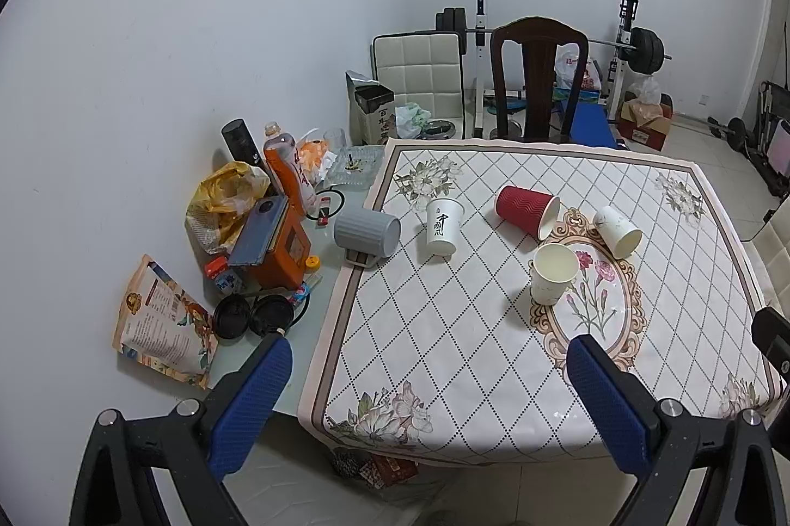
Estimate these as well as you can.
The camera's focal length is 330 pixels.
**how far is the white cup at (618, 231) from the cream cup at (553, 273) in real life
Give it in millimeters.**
189mm

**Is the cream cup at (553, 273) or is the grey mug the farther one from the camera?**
the grey mug

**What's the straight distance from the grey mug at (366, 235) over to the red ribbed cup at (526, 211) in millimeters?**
294mm

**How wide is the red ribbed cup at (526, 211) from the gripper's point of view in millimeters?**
77mm

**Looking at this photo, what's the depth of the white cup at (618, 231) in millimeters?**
547mm

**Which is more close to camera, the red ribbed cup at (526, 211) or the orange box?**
the orange box

